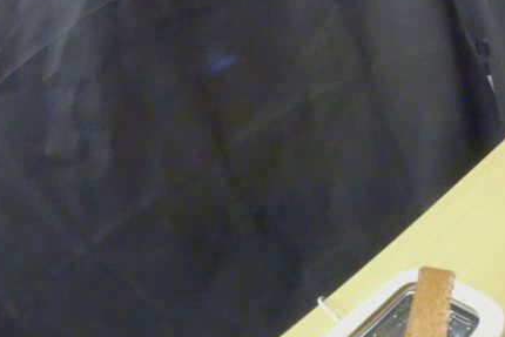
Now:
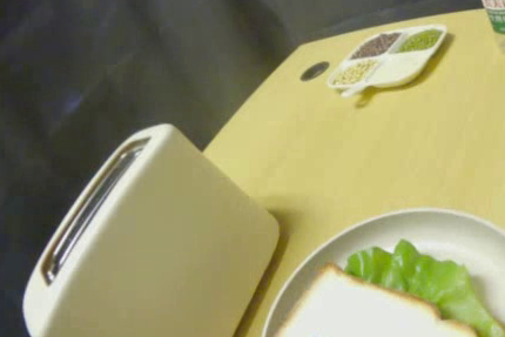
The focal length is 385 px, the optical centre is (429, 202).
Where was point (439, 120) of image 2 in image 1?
out of view
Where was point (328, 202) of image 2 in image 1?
out of view
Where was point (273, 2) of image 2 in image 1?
[496, 71]
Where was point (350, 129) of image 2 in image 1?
out of view
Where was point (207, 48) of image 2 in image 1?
[418, 99]
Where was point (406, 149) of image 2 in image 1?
out of view
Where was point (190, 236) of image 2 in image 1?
out of view
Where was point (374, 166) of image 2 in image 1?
out of view
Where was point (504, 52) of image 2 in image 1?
out of view
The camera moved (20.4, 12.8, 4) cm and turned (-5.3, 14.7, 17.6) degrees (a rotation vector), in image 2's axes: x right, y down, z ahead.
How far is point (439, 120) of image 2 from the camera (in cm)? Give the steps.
In image 1: out of view, so can't triangulate
Depth by eye: about 40.5 cm
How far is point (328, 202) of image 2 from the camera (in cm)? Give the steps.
In image 1: out of view, so can't triangulate
Depth by eye: about 37.6 cm
